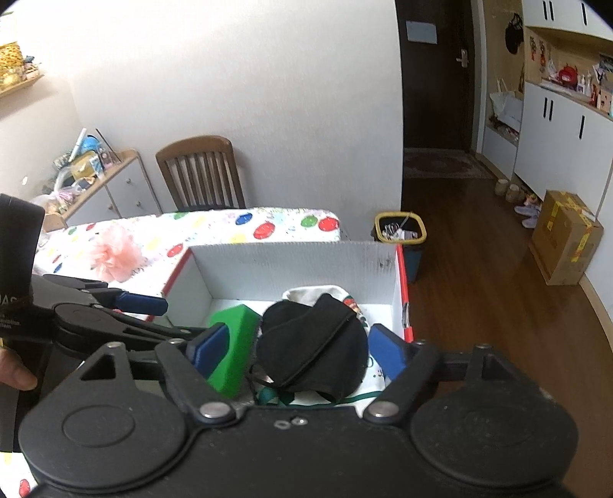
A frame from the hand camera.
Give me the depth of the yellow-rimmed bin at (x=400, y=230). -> 1238 millimeters, roughly.
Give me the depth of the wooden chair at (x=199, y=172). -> 1232 millimeters, roughly.
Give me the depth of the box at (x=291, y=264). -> 346 millimeters, roughly.
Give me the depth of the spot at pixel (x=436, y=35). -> 1688 millimeters, roughly.
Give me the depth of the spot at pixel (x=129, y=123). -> 1082 millimeters, roughly.
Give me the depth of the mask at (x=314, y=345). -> 277 millimeters, roughly.
